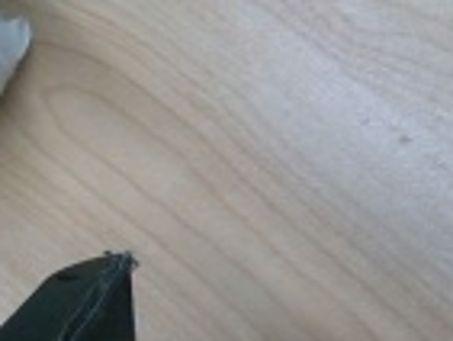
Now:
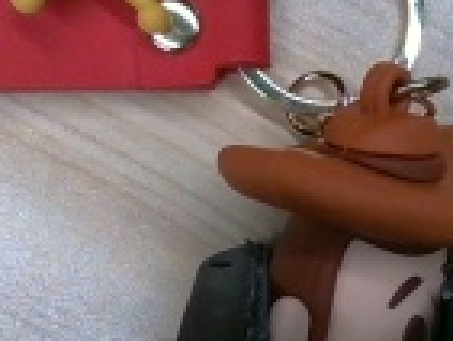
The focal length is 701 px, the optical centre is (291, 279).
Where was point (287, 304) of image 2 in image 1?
moved
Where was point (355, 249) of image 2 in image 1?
out of view
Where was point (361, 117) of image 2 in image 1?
out of view
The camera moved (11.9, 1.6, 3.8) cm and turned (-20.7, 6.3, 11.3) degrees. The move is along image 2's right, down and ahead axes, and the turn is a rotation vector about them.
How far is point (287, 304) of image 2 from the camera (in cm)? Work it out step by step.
In image 1: it moved, so can't triangulate
Depth by eye ~ 8.2 cm
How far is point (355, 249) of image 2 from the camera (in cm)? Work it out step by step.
In image 1: out of view, so can't triangulate
Depth by eye ~ 8.0 cm
